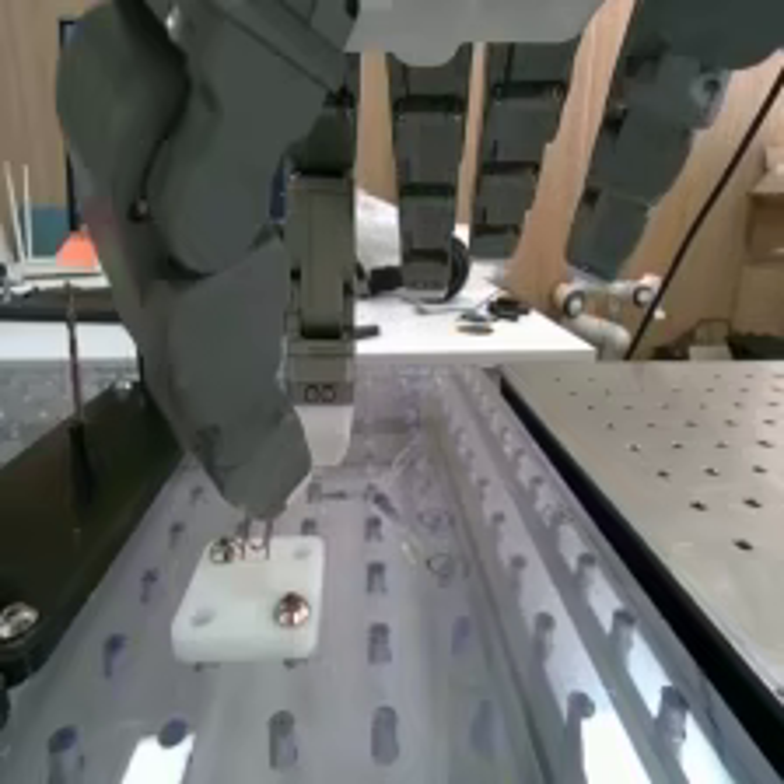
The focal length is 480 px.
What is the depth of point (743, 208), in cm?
263.9
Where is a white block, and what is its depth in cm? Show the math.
Location: (246, 617)
Endpoints: (182, 602), (318, 597)
Size in pixels = sqrt((318 - 182)^2 + (602 - 597)^2) = 136 px
Physical size: about 3.9 cm
Distance = focal length * physical size / size in pixels = 480 * 3.9 / 136 = 13.8 cm
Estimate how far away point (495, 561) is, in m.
0.167
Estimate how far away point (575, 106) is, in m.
2.477
